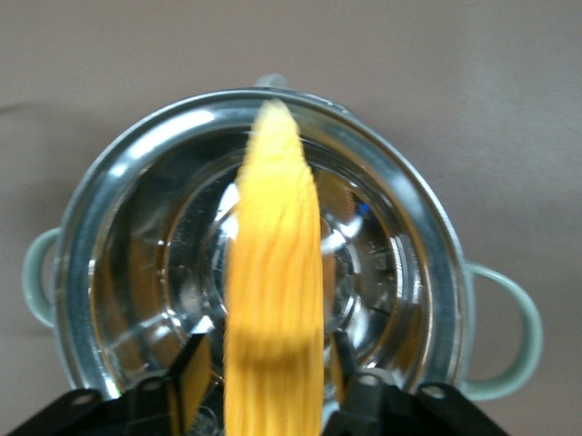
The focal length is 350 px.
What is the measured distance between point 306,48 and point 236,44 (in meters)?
0.066

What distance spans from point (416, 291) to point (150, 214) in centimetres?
16.7

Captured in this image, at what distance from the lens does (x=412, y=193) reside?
0.578 feet

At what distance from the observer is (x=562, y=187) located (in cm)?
27.4

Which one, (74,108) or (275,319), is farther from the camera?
(74,108)

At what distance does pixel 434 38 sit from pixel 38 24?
39.6cm

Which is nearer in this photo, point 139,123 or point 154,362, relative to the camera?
point 139,123

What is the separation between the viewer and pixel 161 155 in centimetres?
18.7

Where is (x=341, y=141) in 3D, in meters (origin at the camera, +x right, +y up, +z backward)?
(0.025, 0.040, -0.181)

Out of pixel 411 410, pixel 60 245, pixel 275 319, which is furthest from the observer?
pixel 60 245

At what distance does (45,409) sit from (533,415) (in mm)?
341

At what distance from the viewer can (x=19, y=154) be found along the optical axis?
1.240ft

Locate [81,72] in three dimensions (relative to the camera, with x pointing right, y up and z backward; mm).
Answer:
(-218, 152, -359)

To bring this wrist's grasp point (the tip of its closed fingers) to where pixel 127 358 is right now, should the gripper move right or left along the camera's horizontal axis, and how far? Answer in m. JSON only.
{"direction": "left", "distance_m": 0.088}

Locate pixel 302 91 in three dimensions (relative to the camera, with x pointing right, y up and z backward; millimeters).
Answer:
(8, 114, -313)

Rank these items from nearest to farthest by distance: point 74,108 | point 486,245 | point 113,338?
1. point 113,338
2. point 486,245
3. point 74,108

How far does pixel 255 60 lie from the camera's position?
1.053 ft

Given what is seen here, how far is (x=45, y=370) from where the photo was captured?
374 millimetres

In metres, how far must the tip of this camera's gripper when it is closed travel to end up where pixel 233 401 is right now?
0.034

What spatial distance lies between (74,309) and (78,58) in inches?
11.56

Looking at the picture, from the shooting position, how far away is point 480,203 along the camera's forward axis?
287mm

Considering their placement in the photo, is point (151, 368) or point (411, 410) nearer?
point (411, 410)

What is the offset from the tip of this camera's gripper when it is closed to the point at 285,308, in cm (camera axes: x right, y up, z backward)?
(0.7, 1.8, -0.1)

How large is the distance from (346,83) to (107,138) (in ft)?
0.799

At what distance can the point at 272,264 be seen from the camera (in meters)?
0.164

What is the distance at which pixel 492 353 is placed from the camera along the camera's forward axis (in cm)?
28.9

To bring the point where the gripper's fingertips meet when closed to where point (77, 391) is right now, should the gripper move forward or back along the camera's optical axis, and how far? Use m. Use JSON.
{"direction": "back", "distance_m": 0.058}
